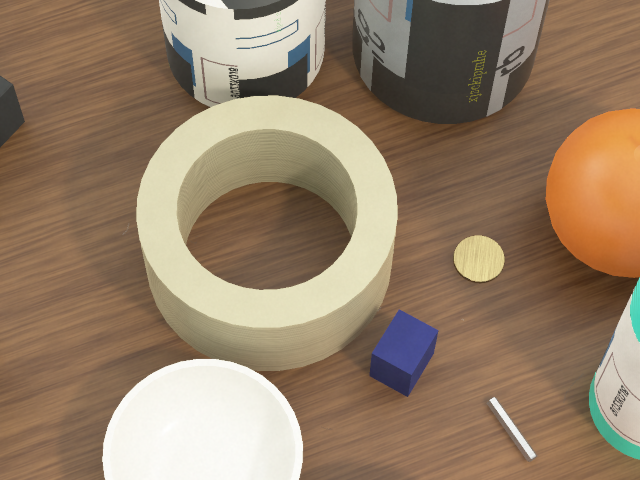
Can you estimate how far the surface at <481, 189> is from the coin at <478, 259>? [centimetres] Tell me briefly.

Just about 3.7 centimeters.

What depth does the camera see the coin at <478, 259> at? [centimetres] Tell me briefly.

The camera is 69.3 centimeters from the coin at <478, 259>.

Quick one: how much further out is the surface at <556, 9> than the surface at <385, 197>? [centimetres] Tell me briefly.

It's 10.1 centimeters deeper.

What distance is the surface at <485, 294> from the camera at? [centimetres] Tell me briefly.

Estimated at 68.8 centimeters.

What's the 3D distance the surface at <485, 294> to the block at <403, 353>? [centimetres] Tell me briefly.

About 6.1 centimeters apart.

Let me know the depth of the block at <403, 353>. [centimetres] Tell me briefly.

Roughly 64.7 centimeters.

How far do you reckon the surface at <385, 197> is from the surface at <273, 424>? [centimetres] Tell me briefly.

Roughly 10.6 centimeters in a straight line.

Between the surface at <437, 12> and the surface at <395, 215>, how far is it? [centimetres] Tell me briefly.

They're about 8.6 centimeters apart.

